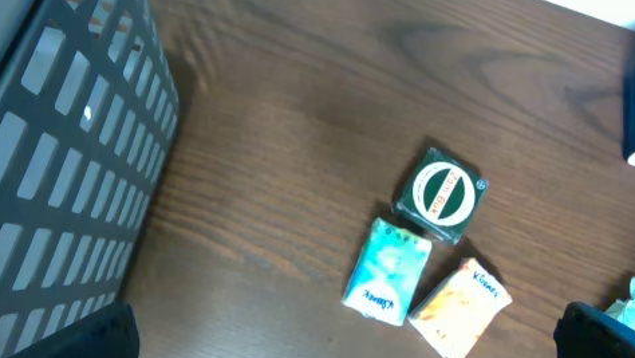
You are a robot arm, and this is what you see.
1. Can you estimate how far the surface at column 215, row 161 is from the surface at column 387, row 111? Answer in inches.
Approx. 6.6 inches
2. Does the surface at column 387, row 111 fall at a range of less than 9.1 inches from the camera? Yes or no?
No
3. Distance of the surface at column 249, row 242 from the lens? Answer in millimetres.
Approx. 383 millimetres
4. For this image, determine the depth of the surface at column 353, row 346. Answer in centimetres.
Approx. 36.8 centimetres
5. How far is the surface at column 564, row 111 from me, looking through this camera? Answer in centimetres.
Approx. 42.3 centimetres
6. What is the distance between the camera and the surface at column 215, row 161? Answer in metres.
Approx. 0.397 metres
